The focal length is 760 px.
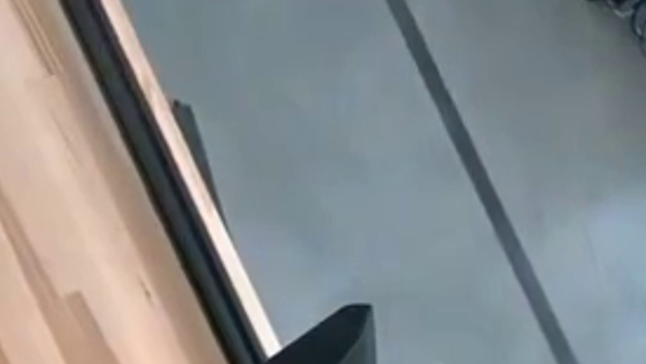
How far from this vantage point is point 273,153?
1.72m

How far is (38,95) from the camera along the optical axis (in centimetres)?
55.1

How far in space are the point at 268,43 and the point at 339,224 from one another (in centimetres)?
45.2

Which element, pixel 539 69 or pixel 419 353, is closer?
pixel 419 353

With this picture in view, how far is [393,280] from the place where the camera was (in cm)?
177.7

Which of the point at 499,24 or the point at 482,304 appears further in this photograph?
the point at 499,24

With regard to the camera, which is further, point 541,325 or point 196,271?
point 541,325

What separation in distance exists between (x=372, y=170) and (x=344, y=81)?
0.23 meters

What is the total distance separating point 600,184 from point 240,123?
49.21 inches

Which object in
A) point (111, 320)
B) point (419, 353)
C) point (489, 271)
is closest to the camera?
point (111, 320)

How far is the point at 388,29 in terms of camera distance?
2.06 m

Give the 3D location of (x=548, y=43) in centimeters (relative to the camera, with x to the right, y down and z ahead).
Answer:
(75.0, -46.1, 245.6)

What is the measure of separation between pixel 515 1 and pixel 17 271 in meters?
2.18

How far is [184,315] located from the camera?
54.9cm

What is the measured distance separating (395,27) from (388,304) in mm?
773

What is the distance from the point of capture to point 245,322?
1.827 feet

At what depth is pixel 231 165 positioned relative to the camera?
1657mm

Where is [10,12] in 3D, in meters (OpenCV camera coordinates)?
(-0.208, -0.115, 0.562)

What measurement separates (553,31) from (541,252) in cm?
83.1

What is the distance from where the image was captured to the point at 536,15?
2.47 metres

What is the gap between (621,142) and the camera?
249.6 cm

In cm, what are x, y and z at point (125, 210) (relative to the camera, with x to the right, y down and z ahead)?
(-13.2, 2.0, 55.4)

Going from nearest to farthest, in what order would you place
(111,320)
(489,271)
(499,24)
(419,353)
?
(111,320)
(419,353)
(489,271)
(499,24)
